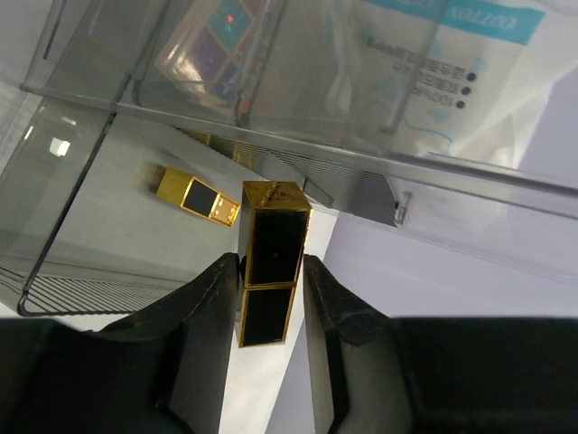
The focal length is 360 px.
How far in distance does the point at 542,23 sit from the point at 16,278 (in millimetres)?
232

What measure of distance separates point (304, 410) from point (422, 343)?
2.625 ft

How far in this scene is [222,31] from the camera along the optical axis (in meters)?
0.13

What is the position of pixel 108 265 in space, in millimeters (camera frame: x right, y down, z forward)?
(-112, 29, 227)

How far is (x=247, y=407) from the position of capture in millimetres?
554

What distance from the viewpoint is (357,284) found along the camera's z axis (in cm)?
76.4

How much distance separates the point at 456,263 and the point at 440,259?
0.03 metres

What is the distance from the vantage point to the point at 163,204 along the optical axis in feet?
0.85

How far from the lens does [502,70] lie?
0.09 metres

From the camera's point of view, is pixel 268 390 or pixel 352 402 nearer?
pixel 352 402

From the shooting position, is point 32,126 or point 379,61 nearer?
point 379,61

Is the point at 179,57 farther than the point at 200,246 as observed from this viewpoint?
No

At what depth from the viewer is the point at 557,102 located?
0.09m

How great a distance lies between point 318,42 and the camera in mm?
113

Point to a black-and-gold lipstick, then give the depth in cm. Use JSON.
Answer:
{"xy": [274, 245], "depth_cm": 13.1}

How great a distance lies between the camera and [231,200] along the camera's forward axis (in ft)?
0.93

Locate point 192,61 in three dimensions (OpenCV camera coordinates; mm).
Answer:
(-33, -59, 130)
